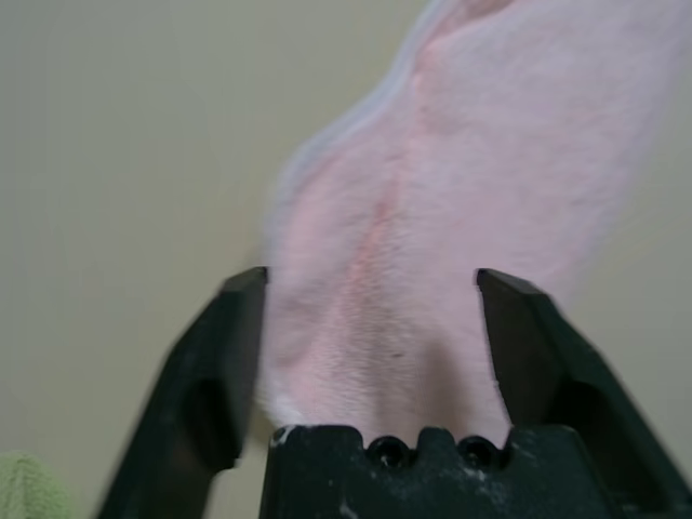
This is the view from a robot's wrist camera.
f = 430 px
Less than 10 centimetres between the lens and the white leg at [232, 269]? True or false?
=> white leg not found
What distance is the point at [333, 385] from the camera at?
=> 17.1 centimetres
Say how far the point at [594, 413] is from the point at [300, 54].
=> 27.5 centimetres
